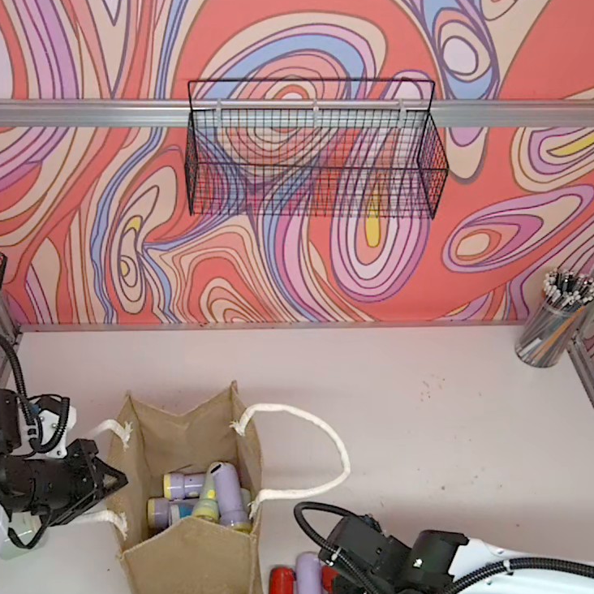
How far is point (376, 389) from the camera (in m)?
1.13
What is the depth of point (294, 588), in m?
0.87
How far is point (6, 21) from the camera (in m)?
0.83
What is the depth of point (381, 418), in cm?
108.3
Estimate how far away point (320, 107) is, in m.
0.89
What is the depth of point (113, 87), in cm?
90.2
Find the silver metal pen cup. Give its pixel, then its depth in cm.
(566, 294), 103.1 cm
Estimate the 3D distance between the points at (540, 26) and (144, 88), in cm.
58.3
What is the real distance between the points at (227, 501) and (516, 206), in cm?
71.7
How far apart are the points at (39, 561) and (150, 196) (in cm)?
63.1
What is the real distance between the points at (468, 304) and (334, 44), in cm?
59.1
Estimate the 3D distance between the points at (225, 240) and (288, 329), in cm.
25.5
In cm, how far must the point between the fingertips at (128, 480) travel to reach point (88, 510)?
7.8
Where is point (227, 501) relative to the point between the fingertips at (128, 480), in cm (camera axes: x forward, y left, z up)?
9.1, -12.1, -4.4
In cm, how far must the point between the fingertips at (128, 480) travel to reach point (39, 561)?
27.8
